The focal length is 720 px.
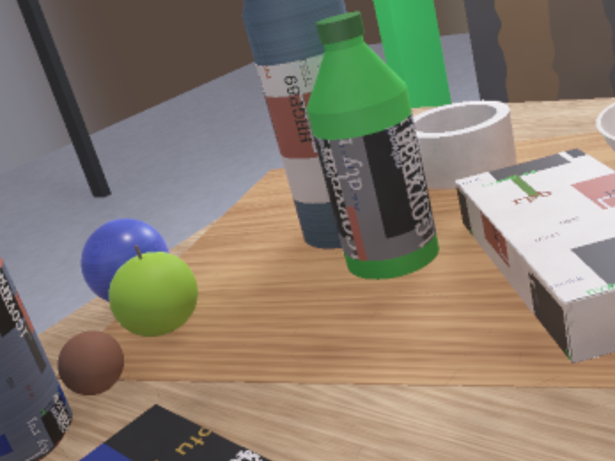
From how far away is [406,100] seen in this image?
46.9cm

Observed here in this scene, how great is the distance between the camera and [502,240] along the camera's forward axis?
0.440 metres

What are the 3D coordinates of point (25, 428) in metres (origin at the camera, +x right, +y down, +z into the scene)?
(-0.153, 0.107, 0.396)

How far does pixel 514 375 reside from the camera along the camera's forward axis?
371 mm

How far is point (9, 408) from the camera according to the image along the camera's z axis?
38.9 centimetres

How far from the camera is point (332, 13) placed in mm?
504

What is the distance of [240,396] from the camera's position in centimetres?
41.8

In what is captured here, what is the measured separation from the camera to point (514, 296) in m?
0.437

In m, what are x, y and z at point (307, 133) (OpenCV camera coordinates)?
(0.000, -0.072, 0.529)

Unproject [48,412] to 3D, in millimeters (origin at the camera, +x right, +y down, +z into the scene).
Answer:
(-144, 101, 407)

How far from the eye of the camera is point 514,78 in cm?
108.3

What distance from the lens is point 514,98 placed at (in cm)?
109.7
